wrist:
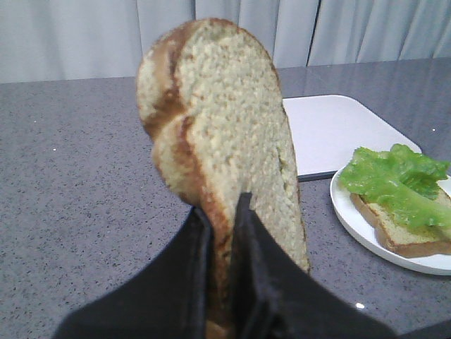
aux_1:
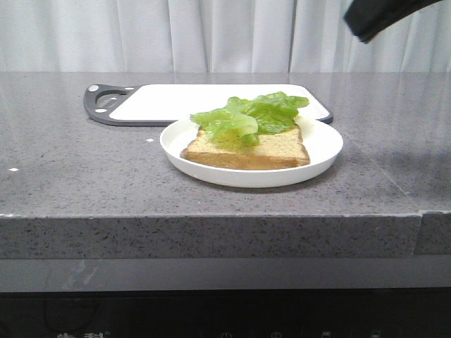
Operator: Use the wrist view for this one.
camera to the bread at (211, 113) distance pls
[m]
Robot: ~0.120 m.
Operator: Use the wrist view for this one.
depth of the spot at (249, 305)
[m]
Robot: ~0.079 m.
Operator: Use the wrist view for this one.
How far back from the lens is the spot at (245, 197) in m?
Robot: ~0.120 m.
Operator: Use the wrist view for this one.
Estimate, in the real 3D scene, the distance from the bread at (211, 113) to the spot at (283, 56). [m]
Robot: ~0.750 m.
